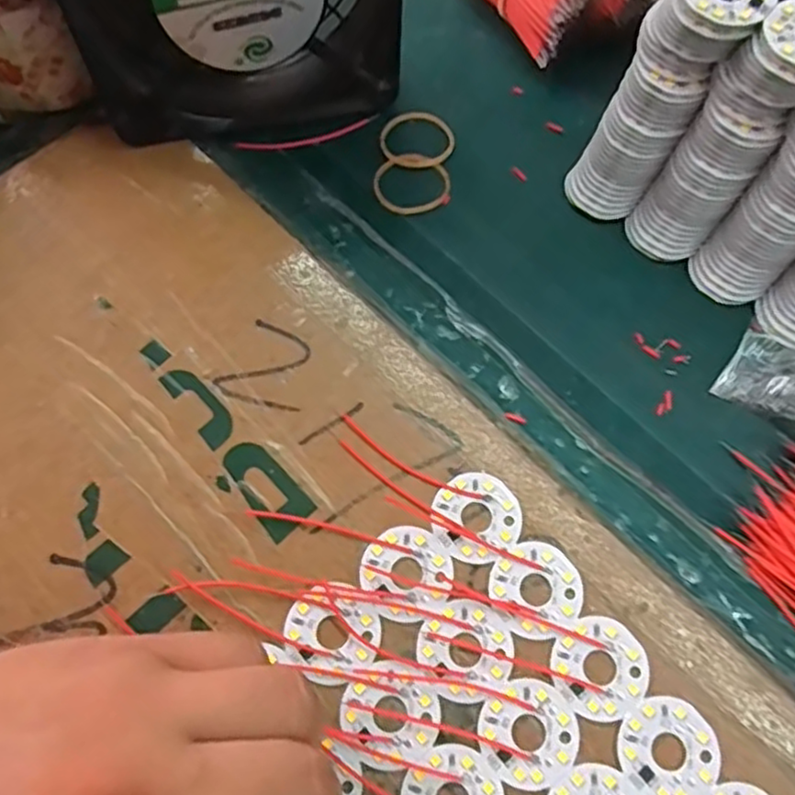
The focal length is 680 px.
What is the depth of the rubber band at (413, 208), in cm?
28.9
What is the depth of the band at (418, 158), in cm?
29.6
